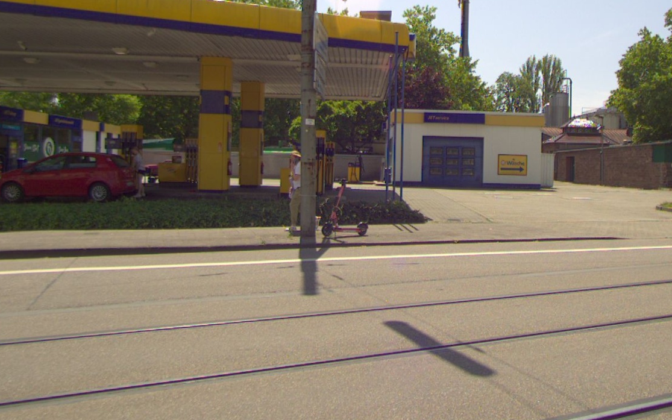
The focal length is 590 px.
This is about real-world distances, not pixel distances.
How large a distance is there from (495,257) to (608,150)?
42071 millimetres

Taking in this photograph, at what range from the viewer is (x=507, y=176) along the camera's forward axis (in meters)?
35.7

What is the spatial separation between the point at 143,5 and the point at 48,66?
44.1ft

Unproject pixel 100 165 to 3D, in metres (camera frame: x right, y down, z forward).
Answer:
(-6.99, -1.32, 18.49)

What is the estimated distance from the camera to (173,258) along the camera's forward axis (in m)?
9.41

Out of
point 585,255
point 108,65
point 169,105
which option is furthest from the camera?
point 169,105

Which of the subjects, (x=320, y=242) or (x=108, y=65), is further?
(x=108, y=65)

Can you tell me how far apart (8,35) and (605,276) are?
18.9 metres

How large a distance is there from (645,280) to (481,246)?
3655 mm

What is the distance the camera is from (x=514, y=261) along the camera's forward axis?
8.88 meters

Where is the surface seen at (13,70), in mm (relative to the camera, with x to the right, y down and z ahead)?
(-14816, -6263, 28540)

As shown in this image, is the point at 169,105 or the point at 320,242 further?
the point at 169,105

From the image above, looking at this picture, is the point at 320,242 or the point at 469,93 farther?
the point at 469,93

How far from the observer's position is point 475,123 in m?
35.5

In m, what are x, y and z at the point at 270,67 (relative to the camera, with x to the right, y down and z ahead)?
(-2.64, -5.55, 24.05)

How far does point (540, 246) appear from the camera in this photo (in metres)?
11.2

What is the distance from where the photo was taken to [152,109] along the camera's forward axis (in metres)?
58.4

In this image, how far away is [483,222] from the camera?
48.8 ft

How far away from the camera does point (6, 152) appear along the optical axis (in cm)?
3304

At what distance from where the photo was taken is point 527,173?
3566cm

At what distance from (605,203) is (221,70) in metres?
15.4

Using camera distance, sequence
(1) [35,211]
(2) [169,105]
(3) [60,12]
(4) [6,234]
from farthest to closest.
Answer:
(2) [169,105] → (3) [60,12] → (1) [35,211] → (4) [6,234]

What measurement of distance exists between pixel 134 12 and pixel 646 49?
1572 inches
